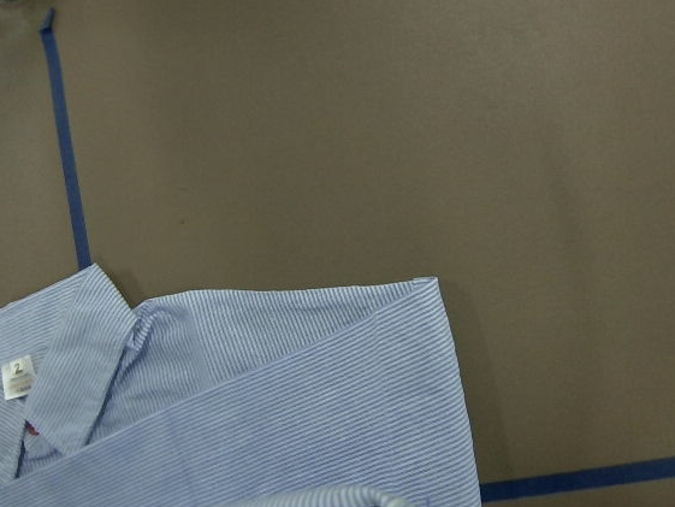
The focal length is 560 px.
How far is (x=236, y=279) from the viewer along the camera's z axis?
13.36 inches

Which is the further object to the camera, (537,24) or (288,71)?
(288,71)

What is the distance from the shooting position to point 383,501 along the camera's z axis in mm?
175

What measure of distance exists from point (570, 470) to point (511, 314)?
0.275 feet

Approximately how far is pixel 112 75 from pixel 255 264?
0.163 m

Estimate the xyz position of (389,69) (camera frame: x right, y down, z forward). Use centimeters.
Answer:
(3.0, -10.8, 32.4)

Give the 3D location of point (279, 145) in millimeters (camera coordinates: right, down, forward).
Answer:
(-35, -66, 337)

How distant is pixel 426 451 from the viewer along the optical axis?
0.988 ft

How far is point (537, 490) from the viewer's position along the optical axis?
0.293 meters

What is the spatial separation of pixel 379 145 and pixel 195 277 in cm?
13.9

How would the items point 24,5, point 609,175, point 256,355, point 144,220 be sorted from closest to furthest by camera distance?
point 609,175 < point 256,355 < point 144,220 < point 24,5

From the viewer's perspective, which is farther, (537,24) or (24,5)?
(24,5)

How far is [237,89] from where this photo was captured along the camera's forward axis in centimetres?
34.6

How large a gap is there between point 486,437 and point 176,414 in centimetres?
18.3

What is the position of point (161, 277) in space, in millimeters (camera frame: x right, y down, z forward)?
(-111, 15, 351)

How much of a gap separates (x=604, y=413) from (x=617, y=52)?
190 millimetres

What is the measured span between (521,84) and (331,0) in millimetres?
126

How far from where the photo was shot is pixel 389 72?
324mm

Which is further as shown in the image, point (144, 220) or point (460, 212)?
point (144, 220)

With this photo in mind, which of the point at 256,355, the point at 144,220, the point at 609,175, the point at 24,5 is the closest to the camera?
the point at 609,175

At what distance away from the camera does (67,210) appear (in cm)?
36.9

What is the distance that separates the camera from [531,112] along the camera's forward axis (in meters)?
0.303

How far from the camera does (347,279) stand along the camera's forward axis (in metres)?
0.323
